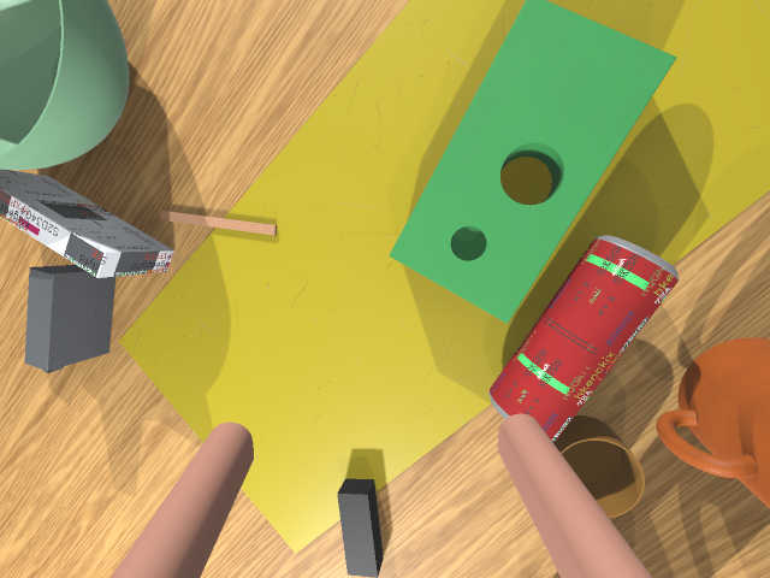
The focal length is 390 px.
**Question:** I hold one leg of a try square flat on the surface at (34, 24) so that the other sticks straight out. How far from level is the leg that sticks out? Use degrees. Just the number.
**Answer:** 45

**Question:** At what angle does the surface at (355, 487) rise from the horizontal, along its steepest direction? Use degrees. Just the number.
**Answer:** 90

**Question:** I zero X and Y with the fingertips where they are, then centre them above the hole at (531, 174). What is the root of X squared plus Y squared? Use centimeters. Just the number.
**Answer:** 10.6

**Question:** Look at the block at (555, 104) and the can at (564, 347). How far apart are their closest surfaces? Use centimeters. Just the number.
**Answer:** 1.8

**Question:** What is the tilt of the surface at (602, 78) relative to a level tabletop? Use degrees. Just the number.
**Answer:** 0

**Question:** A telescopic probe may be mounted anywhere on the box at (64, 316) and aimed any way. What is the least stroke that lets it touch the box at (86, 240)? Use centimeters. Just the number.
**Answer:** 2.5

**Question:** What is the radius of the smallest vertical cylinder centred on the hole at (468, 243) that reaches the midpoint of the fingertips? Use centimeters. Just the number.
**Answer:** 5.0

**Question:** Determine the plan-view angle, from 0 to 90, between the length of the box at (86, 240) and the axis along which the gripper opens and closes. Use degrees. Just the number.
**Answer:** 28

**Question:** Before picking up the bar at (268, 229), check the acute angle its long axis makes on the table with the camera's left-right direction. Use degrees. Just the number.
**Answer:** 7

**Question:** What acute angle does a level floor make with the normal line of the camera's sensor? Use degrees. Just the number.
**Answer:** 75

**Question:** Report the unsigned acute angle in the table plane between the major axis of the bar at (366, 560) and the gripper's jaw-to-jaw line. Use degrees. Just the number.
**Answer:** 85

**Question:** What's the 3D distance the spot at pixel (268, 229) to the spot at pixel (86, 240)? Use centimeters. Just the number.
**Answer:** 13.2

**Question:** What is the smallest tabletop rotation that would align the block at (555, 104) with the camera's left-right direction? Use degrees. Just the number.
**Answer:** 61

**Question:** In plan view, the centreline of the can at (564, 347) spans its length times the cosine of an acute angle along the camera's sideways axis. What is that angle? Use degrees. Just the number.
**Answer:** 60

